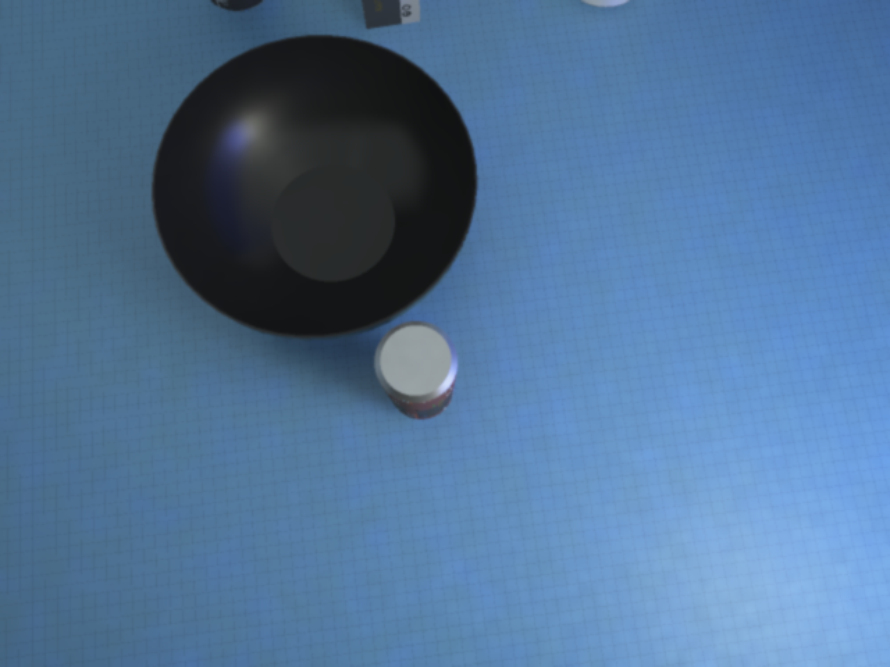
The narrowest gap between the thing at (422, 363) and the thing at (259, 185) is 1.5 centimeters.
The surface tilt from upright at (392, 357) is 90 deg.
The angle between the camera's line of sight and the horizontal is 78 deg.
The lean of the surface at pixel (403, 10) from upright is 0 deg.
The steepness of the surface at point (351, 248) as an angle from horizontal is 0 deg.
